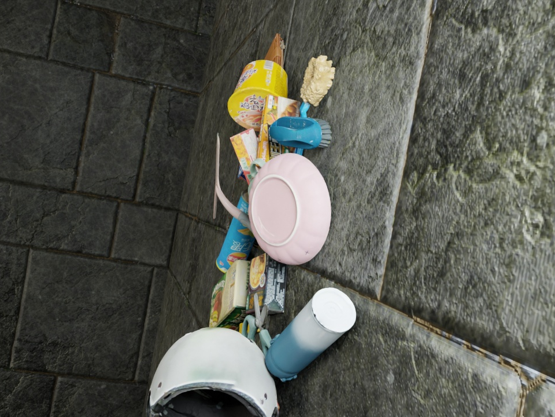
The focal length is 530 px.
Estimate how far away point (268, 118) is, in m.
1.08
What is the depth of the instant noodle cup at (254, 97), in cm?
121.2
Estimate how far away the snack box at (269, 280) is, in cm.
105.4
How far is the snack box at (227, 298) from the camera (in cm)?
125.5
